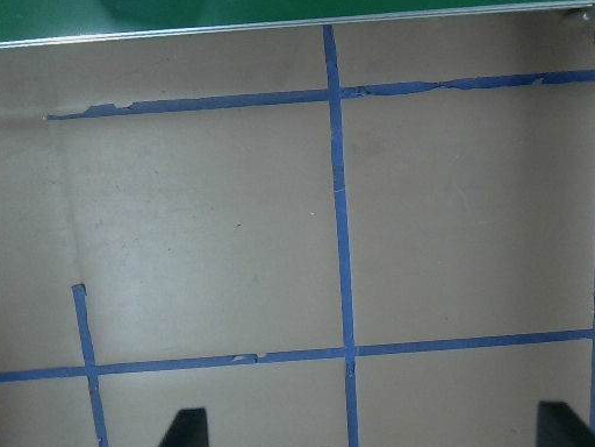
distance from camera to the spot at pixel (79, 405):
53.6 cm
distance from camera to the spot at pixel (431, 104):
46.6 cm
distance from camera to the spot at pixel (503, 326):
50.3 cm
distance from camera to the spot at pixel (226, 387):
52.6 cm
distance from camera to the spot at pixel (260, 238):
49.6 cm
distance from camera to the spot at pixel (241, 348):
51.8 cm
